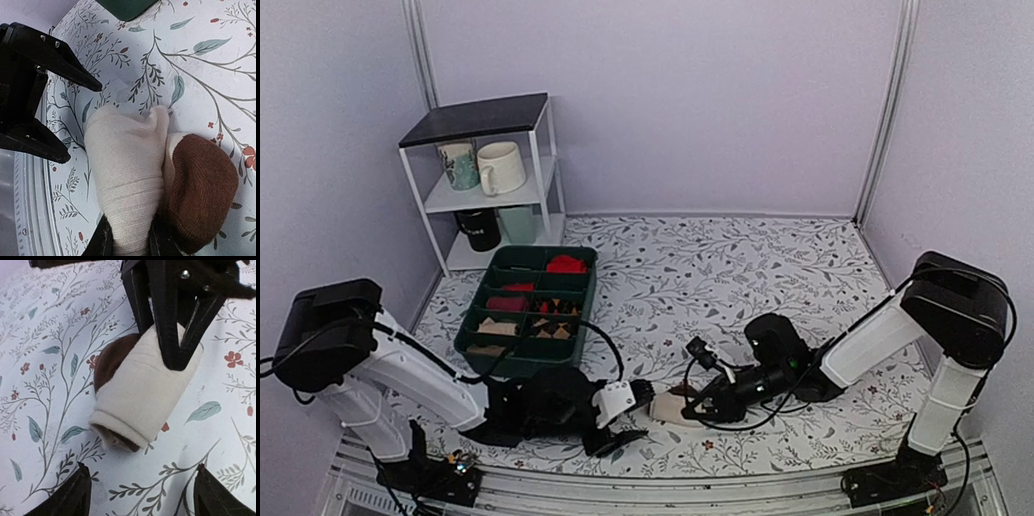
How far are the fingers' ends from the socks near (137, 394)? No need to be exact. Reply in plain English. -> About 2 inches from the socks near (137, 394).
